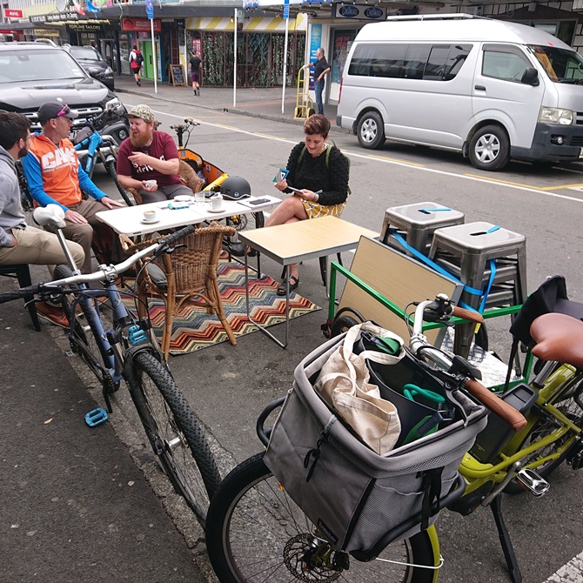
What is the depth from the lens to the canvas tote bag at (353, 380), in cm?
160.6
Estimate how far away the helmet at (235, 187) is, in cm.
541.0
